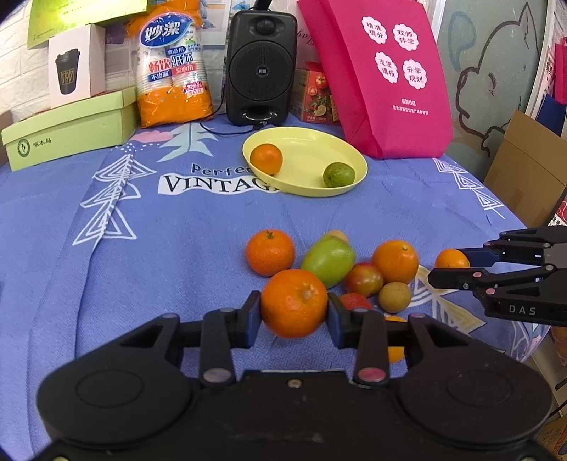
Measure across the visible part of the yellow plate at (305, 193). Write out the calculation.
Actual size ≈ 17.9 cm
Edge pixels: (242, 151), (367, 172)
Apparent size = √((367 - 242)² + (172 - 151)²) = 127 px
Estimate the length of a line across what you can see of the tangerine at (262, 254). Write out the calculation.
Actual size ≈ 4.2 cm
Edge pixels: (246, 262), (293, 241)
Apparent size = √((293 - 246)² + (262 - 241)²) = 51 px
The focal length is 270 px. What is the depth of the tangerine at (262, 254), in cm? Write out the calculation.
Depth = focal length × actual size / apparent size = 270 × 4.2 / 51 = 22.2 cm
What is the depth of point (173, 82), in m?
0.388
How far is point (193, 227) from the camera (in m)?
0.245
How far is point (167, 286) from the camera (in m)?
0.189
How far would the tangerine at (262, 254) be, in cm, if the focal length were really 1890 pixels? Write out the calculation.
Depth = focal length × actual size / apparent size = 1890 × 4.2 / 51 = 155.6 cm
